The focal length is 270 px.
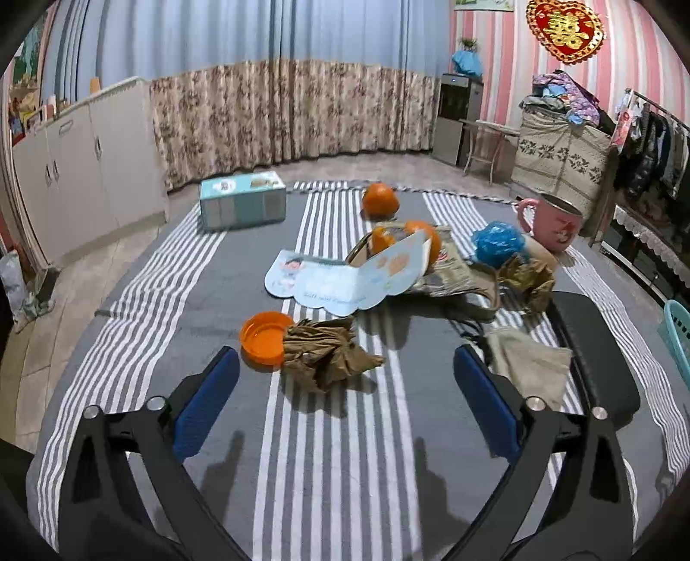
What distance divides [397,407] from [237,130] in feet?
7.368

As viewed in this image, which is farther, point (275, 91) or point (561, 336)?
point (275, 91)

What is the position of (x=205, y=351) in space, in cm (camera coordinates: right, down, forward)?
(-10.1, 5.5, 16.9)

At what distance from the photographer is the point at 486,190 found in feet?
6.460

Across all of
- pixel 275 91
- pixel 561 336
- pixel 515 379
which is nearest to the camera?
pixel 515 379

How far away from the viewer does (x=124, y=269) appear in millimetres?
985

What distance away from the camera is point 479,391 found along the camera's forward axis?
0.080 metres

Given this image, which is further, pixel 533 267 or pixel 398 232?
pixel 398 232

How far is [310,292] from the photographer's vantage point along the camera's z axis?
221 millimetres

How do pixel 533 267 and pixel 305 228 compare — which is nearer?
pixel 533 267

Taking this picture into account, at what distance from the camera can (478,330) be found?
0.195 m

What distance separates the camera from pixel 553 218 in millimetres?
276

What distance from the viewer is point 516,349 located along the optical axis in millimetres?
151

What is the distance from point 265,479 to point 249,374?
71 mm

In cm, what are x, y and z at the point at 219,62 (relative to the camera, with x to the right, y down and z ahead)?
(-93.2, -158.7, 135.0)

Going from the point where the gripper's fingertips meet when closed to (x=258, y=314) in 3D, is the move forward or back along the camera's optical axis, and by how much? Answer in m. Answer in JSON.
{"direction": "forward", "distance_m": 0.058}

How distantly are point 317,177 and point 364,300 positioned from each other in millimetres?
1883

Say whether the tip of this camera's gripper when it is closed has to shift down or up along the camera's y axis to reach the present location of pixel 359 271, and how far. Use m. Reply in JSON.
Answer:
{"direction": "up", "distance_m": 0.038}

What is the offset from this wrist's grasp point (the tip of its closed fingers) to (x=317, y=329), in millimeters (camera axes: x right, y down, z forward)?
(-15, -3, 21)

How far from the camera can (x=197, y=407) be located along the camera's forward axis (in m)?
0.068

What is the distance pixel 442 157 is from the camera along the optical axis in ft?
8.538

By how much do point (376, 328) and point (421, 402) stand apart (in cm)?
6.8

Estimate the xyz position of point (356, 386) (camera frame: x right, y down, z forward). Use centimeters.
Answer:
(0.8, 7.0, 15.9)

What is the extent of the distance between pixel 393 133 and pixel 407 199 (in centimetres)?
256.7

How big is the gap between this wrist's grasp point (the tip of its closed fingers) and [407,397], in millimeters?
62

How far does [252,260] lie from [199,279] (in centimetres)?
5.8

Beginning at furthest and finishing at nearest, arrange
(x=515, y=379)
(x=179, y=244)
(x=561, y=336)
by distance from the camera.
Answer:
1. (x=179, y=244)
2. (x=561, y=336)
3. (x=515, y=379)
